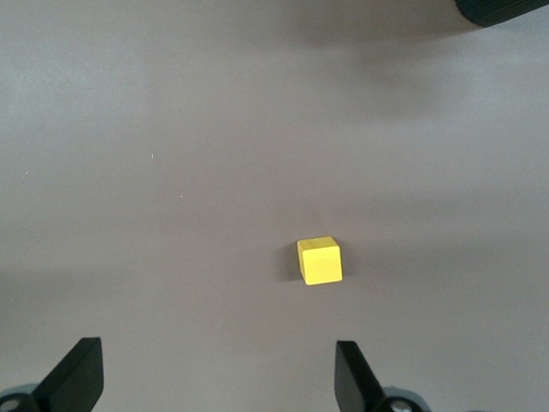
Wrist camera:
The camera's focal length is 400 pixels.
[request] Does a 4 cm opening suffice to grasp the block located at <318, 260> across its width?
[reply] No
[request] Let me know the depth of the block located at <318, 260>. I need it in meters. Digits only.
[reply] 0.523
